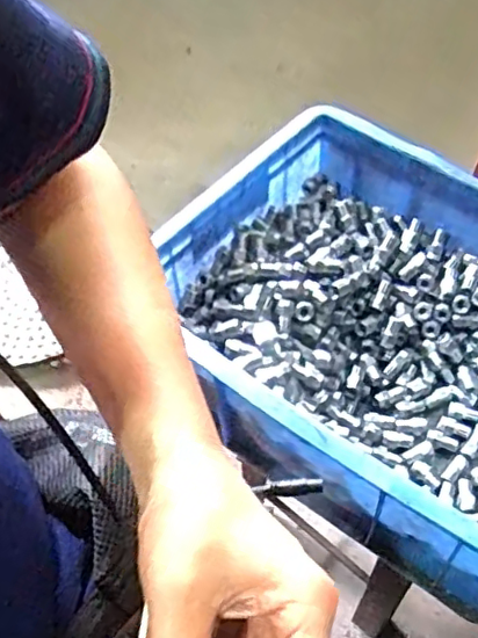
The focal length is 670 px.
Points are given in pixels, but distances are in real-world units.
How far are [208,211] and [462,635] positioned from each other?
64.0cm

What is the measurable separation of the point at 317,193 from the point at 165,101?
1.054 m

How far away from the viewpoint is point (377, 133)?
66.8 centimetres

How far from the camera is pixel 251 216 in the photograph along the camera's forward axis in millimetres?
671

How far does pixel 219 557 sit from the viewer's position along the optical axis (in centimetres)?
22.5

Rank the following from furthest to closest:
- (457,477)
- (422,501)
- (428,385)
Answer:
1. (428,385)
2. (457,477)
3. (422,501)

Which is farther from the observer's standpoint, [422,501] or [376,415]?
[376,415]

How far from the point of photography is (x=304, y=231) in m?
0.661

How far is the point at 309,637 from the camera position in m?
0.217

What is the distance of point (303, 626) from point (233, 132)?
4.896 feet

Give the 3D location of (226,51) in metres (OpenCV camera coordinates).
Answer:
(-0.015, -0.580, 1.645)

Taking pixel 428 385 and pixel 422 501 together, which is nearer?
pixel 422 501

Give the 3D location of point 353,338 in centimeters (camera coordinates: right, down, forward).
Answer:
(11.1, 2.1, 63.7)

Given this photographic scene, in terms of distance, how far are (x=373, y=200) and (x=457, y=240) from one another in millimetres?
96

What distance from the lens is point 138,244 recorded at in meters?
0.341

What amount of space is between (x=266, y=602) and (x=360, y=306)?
1.456 feet

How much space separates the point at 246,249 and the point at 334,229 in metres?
0.088

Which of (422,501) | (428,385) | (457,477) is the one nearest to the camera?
(422,501)

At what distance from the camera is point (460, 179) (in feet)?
2.051

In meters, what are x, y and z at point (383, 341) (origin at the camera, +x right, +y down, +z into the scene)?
(0.141, 0.024, 0.637)

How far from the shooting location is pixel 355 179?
70.0 centimetres

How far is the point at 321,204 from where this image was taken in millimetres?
692
